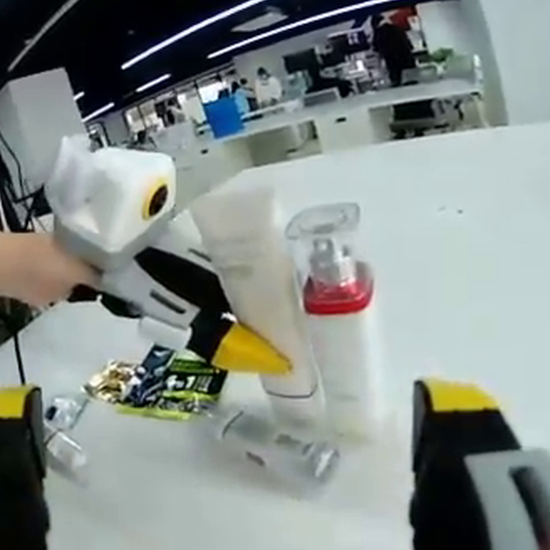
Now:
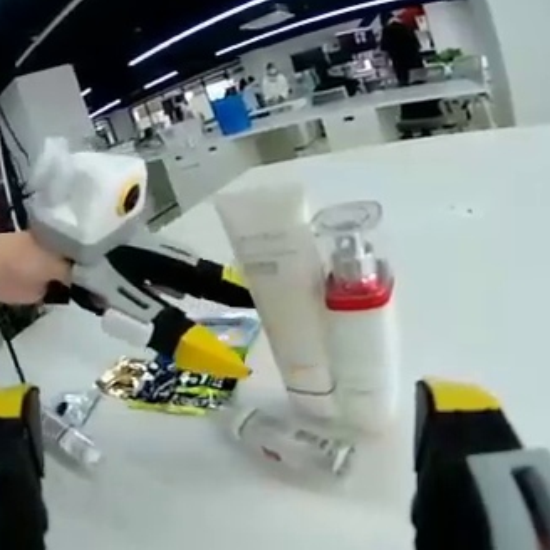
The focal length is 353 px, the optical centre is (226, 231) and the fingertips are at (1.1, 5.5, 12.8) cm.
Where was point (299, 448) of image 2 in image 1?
[281, 453]
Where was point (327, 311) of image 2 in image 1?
[306, 314]
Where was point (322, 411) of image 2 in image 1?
[304, 415]
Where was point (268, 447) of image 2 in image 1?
[252, 451]
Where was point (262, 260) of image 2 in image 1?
[236, 264]
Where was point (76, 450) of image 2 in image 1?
[63, 454]
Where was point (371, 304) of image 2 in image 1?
[350, 308]
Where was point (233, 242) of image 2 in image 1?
[207, 245]
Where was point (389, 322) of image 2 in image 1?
[370, 326]
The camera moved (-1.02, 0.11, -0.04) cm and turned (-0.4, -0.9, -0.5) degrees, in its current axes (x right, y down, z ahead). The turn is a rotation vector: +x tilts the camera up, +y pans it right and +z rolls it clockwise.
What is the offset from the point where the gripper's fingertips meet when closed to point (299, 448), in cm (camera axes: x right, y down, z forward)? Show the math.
Match in image 1: (281, 453)
Lens distortion: too large to triangulate
Depth by eye ≈ 19.5 cm
Right of the camera ≈ 4.8 cm
Down from the camera ≈ 14.2 cm
From the fingertips = (right, down, depth) - fingertips = (4.8, 14.2, 19.5) - (1.1, 5.5, 12.8) = (3.7, 8.7, 6.7) cm
Between the fingers? no
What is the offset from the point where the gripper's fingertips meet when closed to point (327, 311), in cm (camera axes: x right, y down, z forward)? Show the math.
Match in image 1: (306, 314)
Lens distortion: too large to triangulate
Depth by eye ≈ 18.6 cm
Right of the camera ≈ 5.6 cm
Down from the camera ≈ 4.4 cm
From the fingertips = (right, down, depth) - fingertips = (5.6, 4.4, 18.6) - (1.1, 5.5, 12.8) = (4.5, -1.1, 5.8) cm
Between the fingers? no
